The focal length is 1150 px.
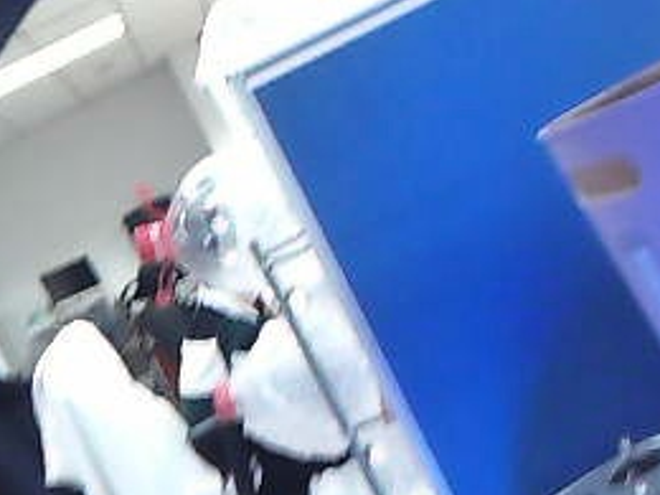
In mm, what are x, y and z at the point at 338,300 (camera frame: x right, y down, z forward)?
(7, 40, 881)

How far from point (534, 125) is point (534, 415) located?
8.76 inches

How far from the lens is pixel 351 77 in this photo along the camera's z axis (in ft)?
2.878

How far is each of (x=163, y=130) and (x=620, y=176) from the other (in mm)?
4378

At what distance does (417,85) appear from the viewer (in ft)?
2.902

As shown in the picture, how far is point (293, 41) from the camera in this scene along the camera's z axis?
34.27 inches

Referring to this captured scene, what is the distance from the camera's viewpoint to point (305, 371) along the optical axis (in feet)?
6.143

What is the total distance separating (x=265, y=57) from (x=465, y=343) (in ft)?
0.875

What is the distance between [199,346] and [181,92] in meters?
2.649

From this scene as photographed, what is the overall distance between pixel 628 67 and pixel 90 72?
4.124 meters

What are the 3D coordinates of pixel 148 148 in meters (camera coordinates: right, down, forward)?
(-0.760, -0.414, 4.790)

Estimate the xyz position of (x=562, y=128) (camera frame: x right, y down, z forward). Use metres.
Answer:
(0.109, -0.056, 0.542)

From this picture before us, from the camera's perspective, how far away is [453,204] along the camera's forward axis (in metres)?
0.888

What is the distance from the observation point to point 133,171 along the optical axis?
4.779 m

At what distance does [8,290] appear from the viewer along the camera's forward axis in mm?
4731

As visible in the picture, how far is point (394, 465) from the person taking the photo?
1883 millimetres

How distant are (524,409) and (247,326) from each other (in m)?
1.201

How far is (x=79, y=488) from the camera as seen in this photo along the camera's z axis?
8.754ft
